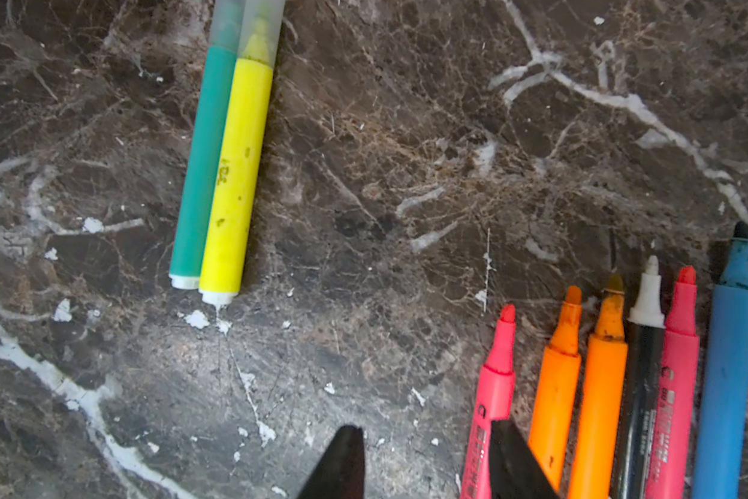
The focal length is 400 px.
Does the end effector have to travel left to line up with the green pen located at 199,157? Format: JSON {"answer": true}
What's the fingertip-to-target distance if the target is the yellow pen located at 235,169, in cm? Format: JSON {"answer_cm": 13.1}
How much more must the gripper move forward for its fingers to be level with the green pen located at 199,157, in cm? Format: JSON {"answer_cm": 10.2}
